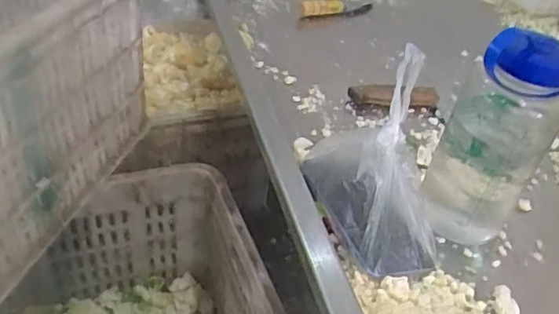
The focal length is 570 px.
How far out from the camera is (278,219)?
107.5 cm

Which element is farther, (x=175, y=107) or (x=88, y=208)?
(x=175, y=107)

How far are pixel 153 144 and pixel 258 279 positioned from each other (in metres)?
0.35

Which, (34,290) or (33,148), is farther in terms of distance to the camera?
(34,290)

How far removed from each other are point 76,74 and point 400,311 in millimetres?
460

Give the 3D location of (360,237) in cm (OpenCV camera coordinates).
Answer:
(7.8, 7.7, 54.4)

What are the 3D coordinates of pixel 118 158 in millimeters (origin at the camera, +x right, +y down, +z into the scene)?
(-232, 3, 819)

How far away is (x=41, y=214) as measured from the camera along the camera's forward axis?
0.67 m

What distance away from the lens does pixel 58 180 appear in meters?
0.69

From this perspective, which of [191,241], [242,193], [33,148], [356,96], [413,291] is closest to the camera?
[413,291]

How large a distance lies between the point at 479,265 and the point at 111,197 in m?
0.50

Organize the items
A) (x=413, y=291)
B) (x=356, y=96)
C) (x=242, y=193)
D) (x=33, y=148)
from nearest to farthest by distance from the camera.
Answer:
(x=413, y=291) → (x=33, y=148) → (x=356, y=96) → (x=242, y=193)

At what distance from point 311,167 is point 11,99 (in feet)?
1.00

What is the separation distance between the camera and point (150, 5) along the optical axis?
124.6 cm

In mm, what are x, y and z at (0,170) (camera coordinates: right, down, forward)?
(-286, 14, 583)

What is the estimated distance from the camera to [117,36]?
0.74m

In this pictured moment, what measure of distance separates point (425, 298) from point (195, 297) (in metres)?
0.51

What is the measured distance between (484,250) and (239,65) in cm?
42.2

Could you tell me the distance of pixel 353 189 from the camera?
1.706 feet

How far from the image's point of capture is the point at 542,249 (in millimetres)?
551

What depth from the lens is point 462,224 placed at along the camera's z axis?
1.778 ft

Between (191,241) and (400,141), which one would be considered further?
(191,241)

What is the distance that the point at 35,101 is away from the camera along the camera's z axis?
60.5cm
